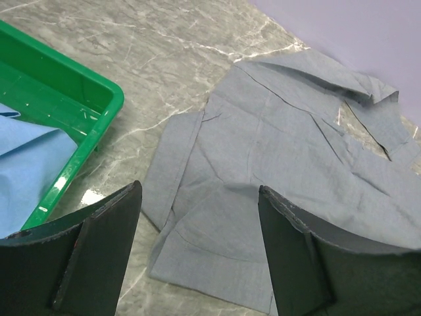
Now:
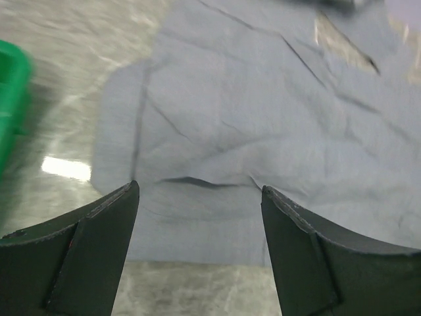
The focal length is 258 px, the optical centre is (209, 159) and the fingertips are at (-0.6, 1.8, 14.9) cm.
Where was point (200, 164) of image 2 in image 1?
[229, 206]
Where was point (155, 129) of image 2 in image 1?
[199, 169]
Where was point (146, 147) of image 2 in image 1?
[189, 182]
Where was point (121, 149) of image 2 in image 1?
[169, 179]
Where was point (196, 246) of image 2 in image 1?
[213, 279]
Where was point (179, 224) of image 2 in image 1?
[203, 255]
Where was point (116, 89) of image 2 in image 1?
[175, 130]
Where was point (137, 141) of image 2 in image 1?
[182, 175]
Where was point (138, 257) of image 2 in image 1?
[163, 276]
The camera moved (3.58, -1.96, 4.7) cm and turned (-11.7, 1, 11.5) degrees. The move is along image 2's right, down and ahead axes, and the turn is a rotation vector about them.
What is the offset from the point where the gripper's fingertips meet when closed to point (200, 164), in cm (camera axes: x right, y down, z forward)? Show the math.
Same point in image 1: (229, 206)
Lens distortion: small
With the camera's turn undone = (229, 206) rotated by (11.7, -1, -11.5) degrees = (228, 149)
Shift in x = 228 - 200 = 28 px
Pixels from centre = 228 - 209 = 19 px
Depth = (focal length * move right - pixels from centre * move ahead) / shift = (258 * 3.58 - 19 * 4.7) / 28 = (923.64 - 89.3) / 28 = 834.34 / 28 = 29.8 cm
Right of the camera = (x - centre x) * depth / focal length = (200 - 209) * 29.8 / 258 = -1.0 cm
Down from the camera = (y - centre y) * depth / focal length = (164 - 159) * 29.8 / 258 = 0.6 cm
From the fingertips = (right, down, depth) - fingertips = (-1.0, 0.6, 29.8) - (-0.6, 1.8, 14.9) = (-0.4, -1.2, 14.9) cm
Would closing now pinch that exact spot? no
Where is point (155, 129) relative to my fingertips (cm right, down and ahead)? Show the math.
Same point in image 1: (199, 169)
Lens distortion: small
With the camera's turn undone = (199, 169) rotated by (11.7, -1, -11.5) degrees = (191, 119)
Shift in x = 191 - 155 = 36 px
Pixels from centre = 191 - 209 = -18 px
Depth = (focal length * move right - pixels from centre * move ahead) / shift = (258 * 3.58 - (-18) * 4.7) / 36 = (923.64 - (-84.6)) / 36 = 1008.24 / 36 = 28.0 cm
Right of the camera = (x - centre x) * depth / focal length = (155 - 209) * 28.0 / 258 = -5.9 cm
Down from the camera = (y - centre y) * depth / focal length = (129 - 159) * 28.0 / 258 = -3.3 cm
From the fingertips = (right, down, depth) - fingertips = (-5.9, -3.3, 28.0) - (-0.6, 1.8, 14.9) = (-5.3, -5.1, 13.1) cm
Would closing now pinch that exact spot? no
